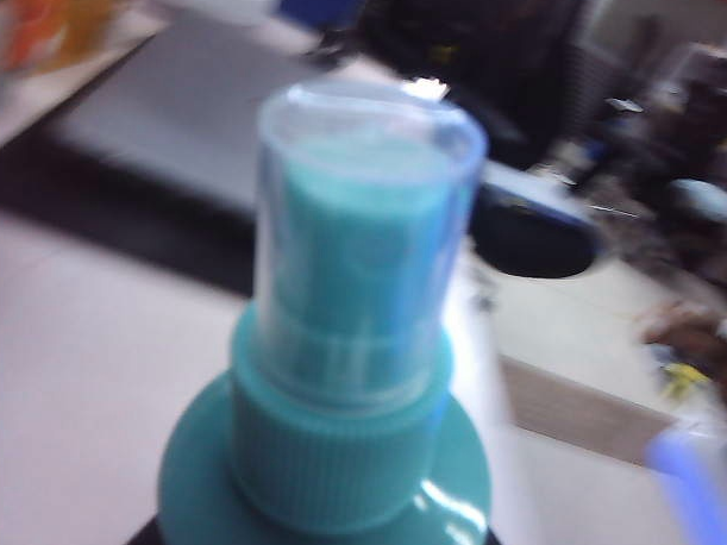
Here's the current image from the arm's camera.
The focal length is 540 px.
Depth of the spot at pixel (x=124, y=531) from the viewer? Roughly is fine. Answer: About 0.19 meters
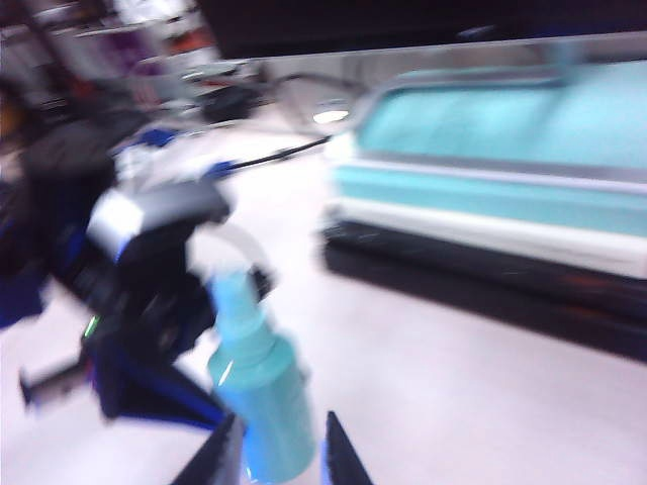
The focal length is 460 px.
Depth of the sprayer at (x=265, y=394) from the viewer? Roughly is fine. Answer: About 0.23 meters
